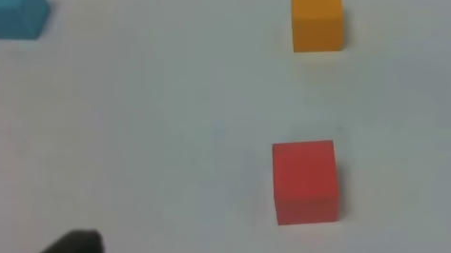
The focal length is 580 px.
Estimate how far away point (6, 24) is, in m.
0.447
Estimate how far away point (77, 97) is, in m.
0.429
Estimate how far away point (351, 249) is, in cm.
36.1
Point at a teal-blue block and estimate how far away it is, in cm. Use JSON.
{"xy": [14, 5], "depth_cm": 43.5}
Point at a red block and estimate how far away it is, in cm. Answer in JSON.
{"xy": [305, 181], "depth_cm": 34.6}
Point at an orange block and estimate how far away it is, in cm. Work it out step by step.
Pixel: (317, 16)
Endpoints: (292, 18), (343, 16)
Size in pixels = √((343 − 292)² + (18 − 16)²) = 51 px
Real size ≈ 3.8 cm
Distance = focal length × real size / size in pixels = 580 × 3.8 / 51 = 43.2 cm
